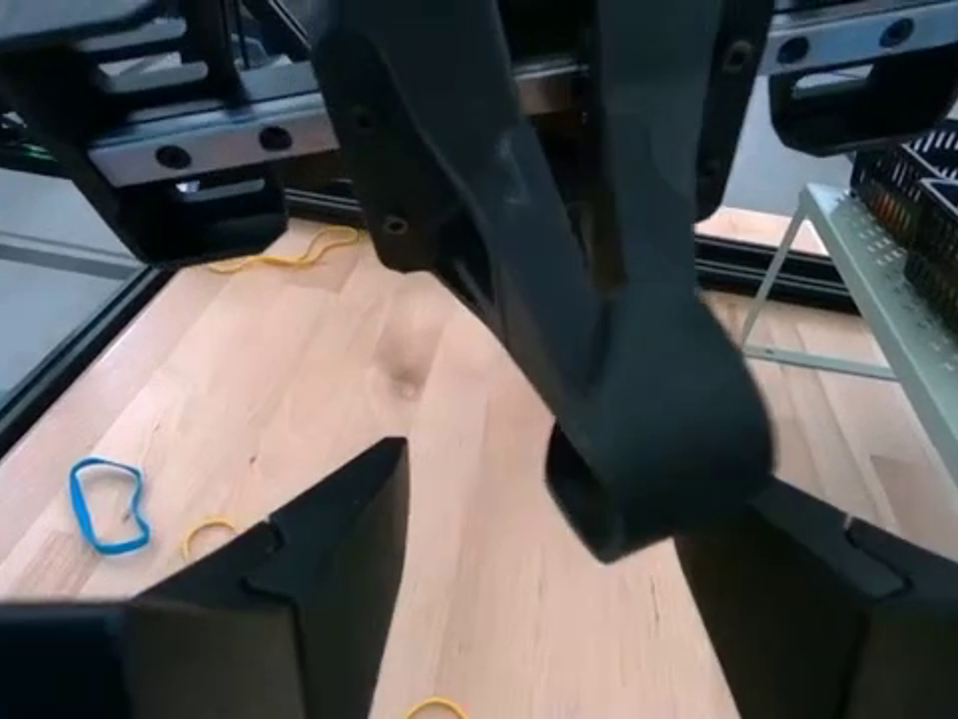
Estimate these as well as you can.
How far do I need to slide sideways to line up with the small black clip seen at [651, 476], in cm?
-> 0.8 centimeters right.
